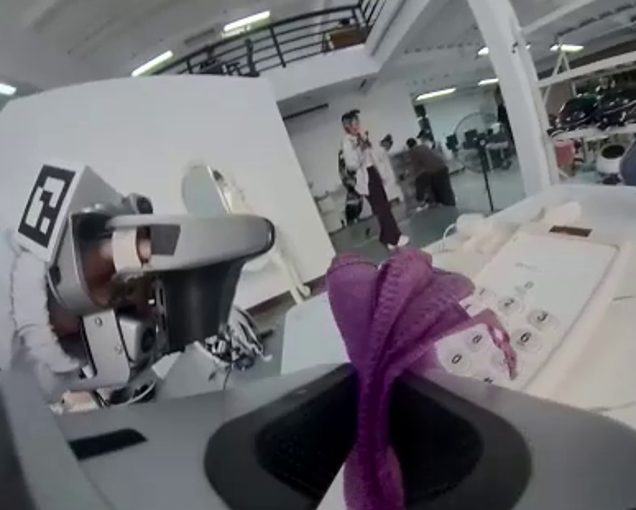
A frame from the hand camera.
The keypad at pixel (533, 290) or the cloth at pixel (391, 316): which one is farther away from the camera?

the keypad

Give me the depth of the spot at (421, 392). In m, please.

roughly 0.07 m

If I'm looking through this camera, how far away is the spot at (424, 25)? In m, please.

roughly 2.14 m

Range to the spot at (549, 134)? In m, please.

roughly 1.22 m

What is the direct line distance between the cloth at pixel (391, 316) and the spot at (357, 76)? In m, please.

roughly 4.49 m

From where this photo was taken, how far away is the spot at (357, 76)? In m, please.

roughly 3.46 m

Distance of the spot at (308, 142) from camera < 8 m?

yes

Range to the spot at (207, 201)? In m, please.

roughly 2.33 m

